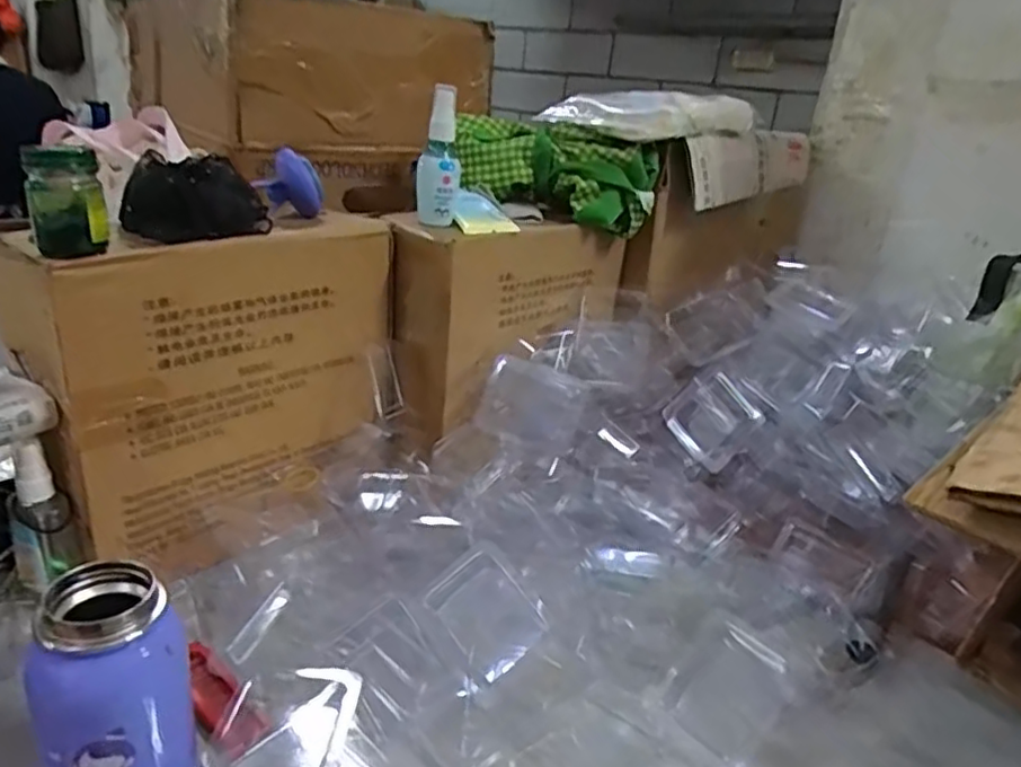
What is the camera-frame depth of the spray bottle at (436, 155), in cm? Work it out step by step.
Opposite edges: (446, 84), (433, 226)
Physical size across the line of sight: about 12.8 cm
Size in the image = sqrt((446 - 433)^2 + (226 - 84)^2) = 143 px
Focal length: about 730 px
Distance = focal length * physical size / size in the image = 730 * 12.8 / 143 = 65.3 cm
